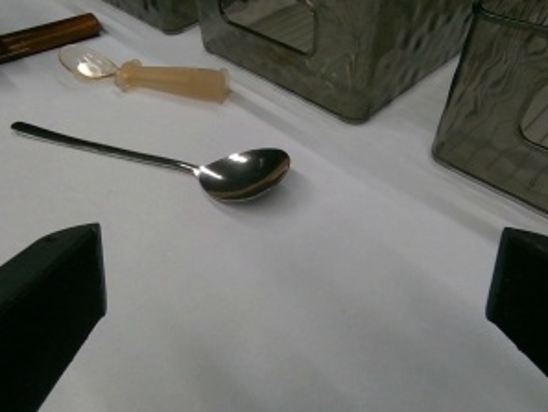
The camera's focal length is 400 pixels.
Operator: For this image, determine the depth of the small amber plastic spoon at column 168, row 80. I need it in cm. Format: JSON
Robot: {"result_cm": 25.9}
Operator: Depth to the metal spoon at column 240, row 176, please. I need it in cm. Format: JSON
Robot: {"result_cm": 19.3}
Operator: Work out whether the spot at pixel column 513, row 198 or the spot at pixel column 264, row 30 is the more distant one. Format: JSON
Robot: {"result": "spot at pixel column 264, row 30"}
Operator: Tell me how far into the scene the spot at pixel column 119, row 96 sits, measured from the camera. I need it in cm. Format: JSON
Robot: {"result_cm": 26.5}
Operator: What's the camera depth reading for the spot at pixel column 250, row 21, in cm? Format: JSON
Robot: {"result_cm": 29.0}
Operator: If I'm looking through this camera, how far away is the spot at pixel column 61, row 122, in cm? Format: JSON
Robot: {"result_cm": 24.7}
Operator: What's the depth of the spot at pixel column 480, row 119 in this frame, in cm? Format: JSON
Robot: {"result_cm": 18.8}
